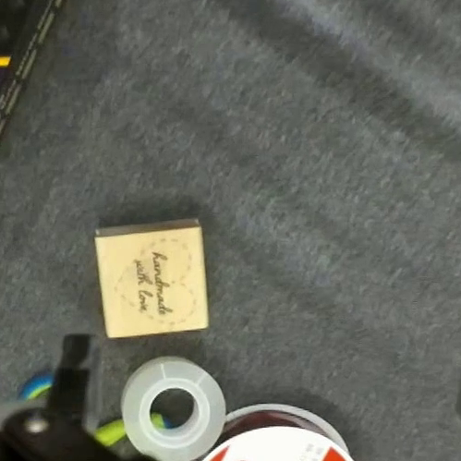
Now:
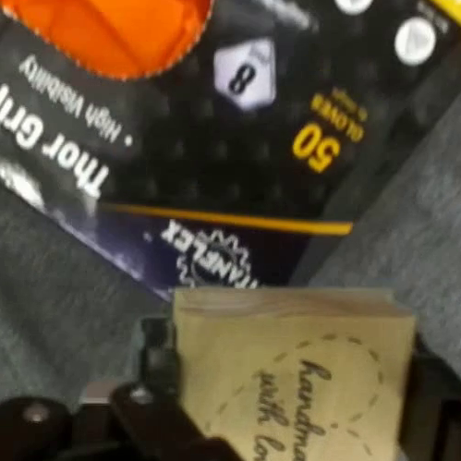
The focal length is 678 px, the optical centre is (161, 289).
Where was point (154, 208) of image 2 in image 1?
out of view
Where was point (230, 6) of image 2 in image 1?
out of view
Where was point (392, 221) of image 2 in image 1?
[102, 72]
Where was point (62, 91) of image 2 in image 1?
out of view
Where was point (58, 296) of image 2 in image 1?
out of view
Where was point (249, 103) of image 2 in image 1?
out of view
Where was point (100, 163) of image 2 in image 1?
out of view
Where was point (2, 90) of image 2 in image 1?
out of view
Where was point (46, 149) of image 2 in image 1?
out of view
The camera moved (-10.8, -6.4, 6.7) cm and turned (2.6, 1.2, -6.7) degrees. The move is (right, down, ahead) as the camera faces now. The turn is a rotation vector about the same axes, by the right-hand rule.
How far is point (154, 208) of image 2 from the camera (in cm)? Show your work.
Match in image 1: out of view, so can't triangulate
Depth by eye ≈ 18.9 cm
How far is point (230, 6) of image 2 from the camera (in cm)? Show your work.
Match in image 1: out of view, so can't triangulate
Depth by eye ≈ 17.2 cm
